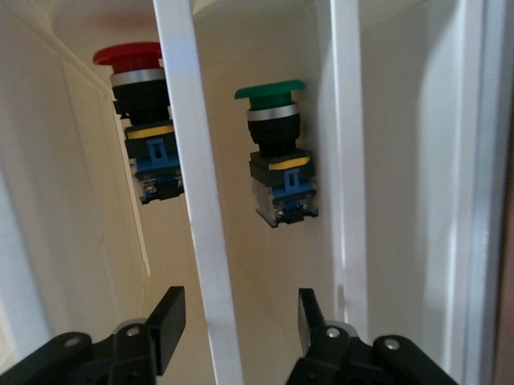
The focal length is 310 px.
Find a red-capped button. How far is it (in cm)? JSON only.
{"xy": [132, 56], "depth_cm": 14.8}
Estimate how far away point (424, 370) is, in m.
0.093
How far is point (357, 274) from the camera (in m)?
0.149
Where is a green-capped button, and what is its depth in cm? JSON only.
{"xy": [274, 95], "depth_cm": 16.1}
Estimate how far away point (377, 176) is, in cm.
22.2
